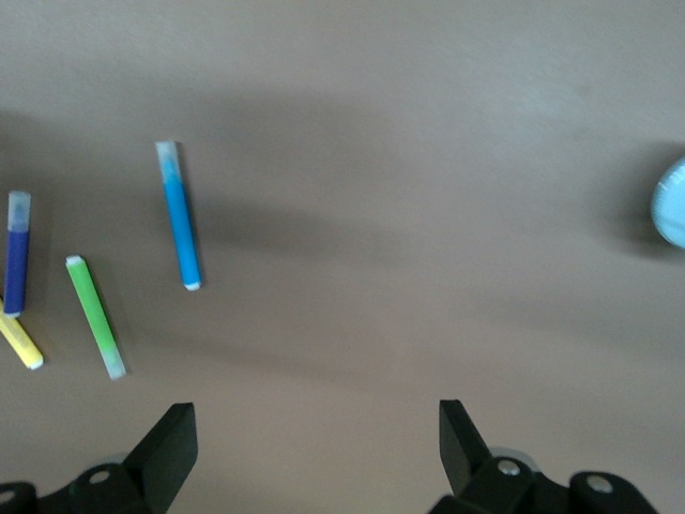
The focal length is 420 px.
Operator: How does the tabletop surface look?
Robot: Plain, with soft shadows
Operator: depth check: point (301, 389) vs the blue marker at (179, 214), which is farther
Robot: Point (301, 389).
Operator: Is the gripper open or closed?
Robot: The gripper is open.
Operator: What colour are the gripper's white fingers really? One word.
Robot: Black
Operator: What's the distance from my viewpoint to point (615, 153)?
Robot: 31.4 cm.
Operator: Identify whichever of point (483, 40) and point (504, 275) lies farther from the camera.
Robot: Point (504, 275).
